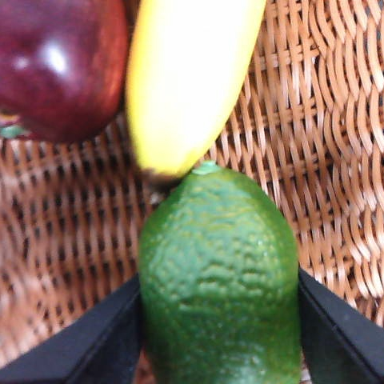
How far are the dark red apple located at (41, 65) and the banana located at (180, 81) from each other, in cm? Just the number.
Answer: 3.8
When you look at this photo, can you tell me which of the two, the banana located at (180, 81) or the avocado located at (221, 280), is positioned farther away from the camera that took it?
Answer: banana
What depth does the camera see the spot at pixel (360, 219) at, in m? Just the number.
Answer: 0.146
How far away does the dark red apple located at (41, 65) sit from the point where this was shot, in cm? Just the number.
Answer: 9.9
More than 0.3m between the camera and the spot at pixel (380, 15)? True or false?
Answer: False
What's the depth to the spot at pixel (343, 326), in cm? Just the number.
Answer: 8.1
